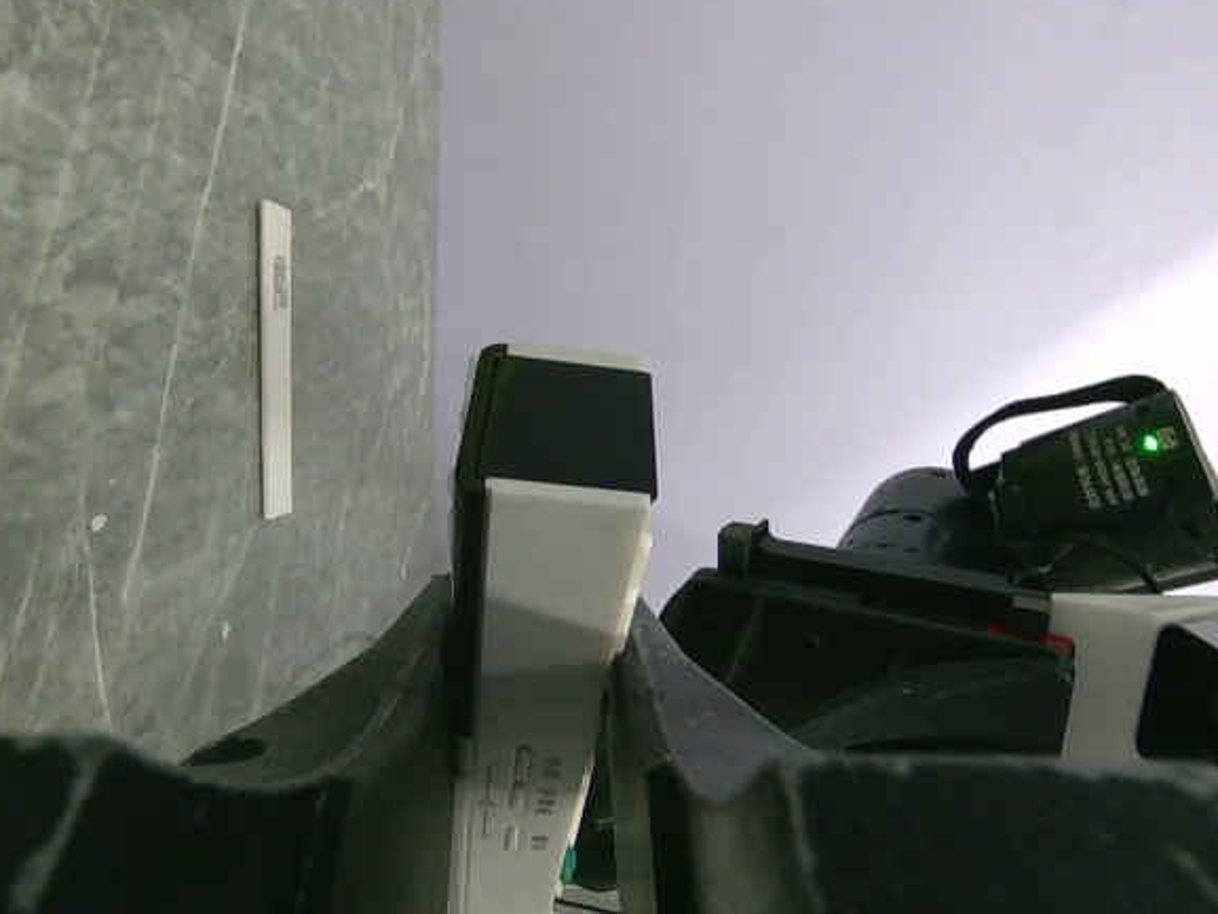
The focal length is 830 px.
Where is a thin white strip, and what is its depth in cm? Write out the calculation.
Position in the image: (275, 220)
Opposite edges: (276, 203), (276, 516)
Size in the image = 516 - 203 = 313 px
Real size: about 15.3 cm
Depth = focal length * real size / size in the image = 830 * 15.3 / 313 = 40.6 cm
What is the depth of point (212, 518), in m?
0.353
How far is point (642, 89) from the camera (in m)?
0.770
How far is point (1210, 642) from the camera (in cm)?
18.8
